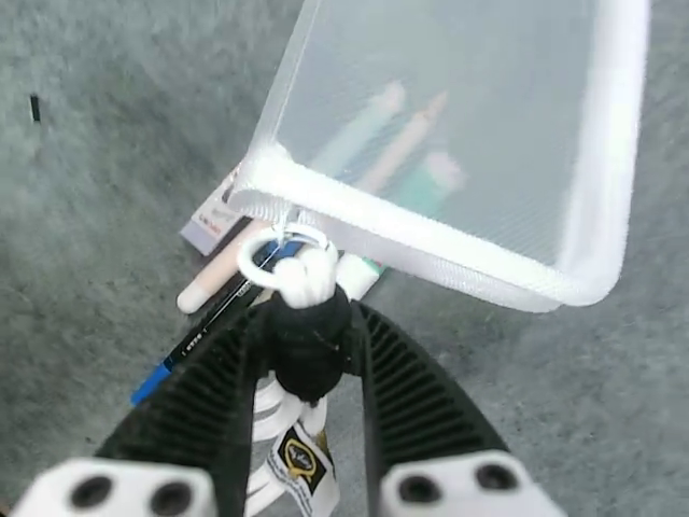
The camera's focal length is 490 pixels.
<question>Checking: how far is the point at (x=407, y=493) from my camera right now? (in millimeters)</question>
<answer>74 millimeters</answer>
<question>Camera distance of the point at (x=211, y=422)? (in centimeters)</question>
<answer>9.0 centimeters</answer>
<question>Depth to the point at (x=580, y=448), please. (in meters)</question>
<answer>0.266 meters</answer>
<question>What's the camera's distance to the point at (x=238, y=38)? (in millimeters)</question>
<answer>212 millimeters</answer>
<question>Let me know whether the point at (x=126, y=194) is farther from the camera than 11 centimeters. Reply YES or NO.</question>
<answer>YES</answer>
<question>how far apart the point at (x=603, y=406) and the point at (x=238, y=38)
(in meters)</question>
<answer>0.260 meters</answer>
